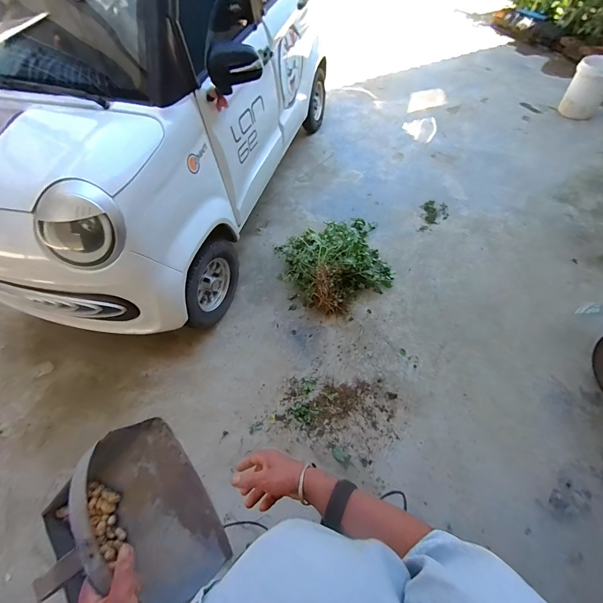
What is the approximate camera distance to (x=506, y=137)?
2.230 meters

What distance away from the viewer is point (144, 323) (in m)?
1.285

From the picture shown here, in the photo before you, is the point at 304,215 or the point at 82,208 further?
the point at 304,215

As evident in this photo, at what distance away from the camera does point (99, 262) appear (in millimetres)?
1051

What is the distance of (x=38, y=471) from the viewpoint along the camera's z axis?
4.313 ft

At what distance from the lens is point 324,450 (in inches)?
52.49

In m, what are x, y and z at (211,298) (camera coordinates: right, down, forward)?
(-0.442, -0.018, 1.575)

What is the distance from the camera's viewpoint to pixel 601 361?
143.8 cm

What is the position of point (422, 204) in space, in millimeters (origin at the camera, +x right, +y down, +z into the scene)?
(830, -666, 2114)

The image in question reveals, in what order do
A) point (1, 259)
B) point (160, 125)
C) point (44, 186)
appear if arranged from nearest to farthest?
point (44, 186) < point (160, 125) < point (1, 259)

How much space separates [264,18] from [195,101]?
659 mm

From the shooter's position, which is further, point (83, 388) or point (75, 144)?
point (83, 388)

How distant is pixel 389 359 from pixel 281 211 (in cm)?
120.7

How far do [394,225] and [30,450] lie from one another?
2.152m

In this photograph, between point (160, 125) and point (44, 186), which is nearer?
point (44, 186)

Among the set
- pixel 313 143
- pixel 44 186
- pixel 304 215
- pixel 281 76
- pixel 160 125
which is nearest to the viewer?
pixel 44 186

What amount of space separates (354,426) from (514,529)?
0.671m

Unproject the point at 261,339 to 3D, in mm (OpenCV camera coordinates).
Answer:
(-205, 194, 1641)

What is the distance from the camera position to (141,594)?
504 millimetres

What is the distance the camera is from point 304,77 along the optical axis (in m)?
1.956

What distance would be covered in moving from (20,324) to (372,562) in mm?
2043

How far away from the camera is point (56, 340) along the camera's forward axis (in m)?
1.565

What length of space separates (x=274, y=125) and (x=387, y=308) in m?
1.187
